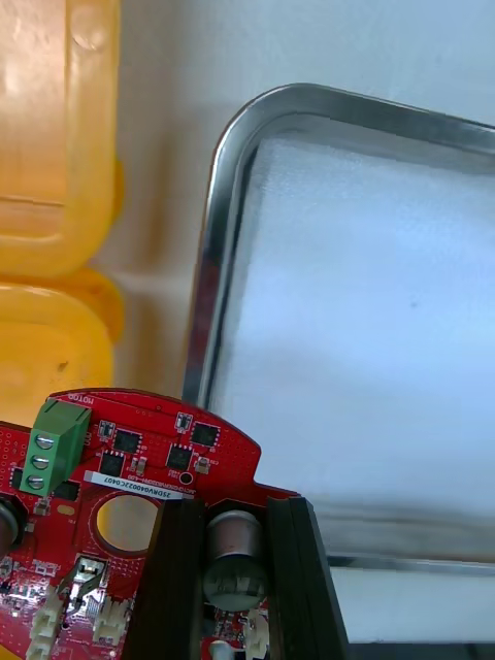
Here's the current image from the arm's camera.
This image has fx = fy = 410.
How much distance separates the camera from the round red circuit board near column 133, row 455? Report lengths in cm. About 10.7cm
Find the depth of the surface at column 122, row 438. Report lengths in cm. About 10.6cm
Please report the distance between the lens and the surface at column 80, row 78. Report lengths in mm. About 124mm
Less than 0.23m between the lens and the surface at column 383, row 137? Yep
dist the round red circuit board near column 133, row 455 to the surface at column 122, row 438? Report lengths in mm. About 5mm
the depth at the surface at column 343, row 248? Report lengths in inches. About 8.4in
